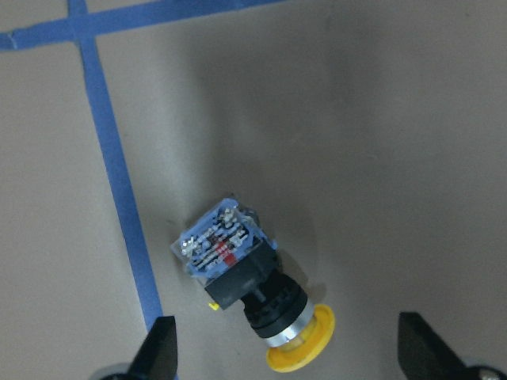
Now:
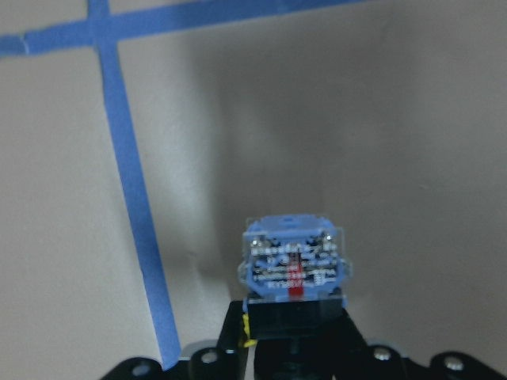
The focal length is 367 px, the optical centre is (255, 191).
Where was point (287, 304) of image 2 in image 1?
moved
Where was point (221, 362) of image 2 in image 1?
on the gripper
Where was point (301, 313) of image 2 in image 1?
moved
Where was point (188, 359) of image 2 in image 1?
on the gripper
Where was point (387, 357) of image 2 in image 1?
on the gripper
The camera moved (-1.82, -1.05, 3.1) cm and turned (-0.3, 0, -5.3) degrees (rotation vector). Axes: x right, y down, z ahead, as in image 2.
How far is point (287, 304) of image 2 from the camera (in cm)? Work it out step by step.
Match in image 1: it moved, so can't triangulate
Depth ≈ 12.6 cm
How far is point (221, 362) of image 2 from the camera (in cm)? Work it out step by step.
Match in image 1: it moves with the camera, so can't triangulate
Depth ≈ 10.8 cm
